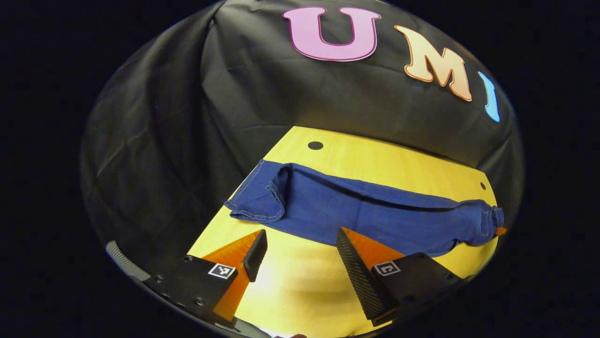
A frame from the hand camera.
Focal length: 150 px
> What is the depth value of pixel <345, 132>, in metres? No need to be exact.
0.57 m
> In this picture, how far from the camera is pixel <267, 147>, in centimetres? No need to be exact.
73 cm
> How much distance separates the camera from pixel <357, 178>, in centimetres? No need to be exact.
40 cm
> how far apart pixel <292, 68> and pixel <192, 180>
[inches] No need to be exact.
26 in
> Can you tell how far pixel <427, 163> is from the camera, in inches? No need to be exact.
17 in
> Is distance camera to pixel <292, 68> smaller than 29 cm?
No
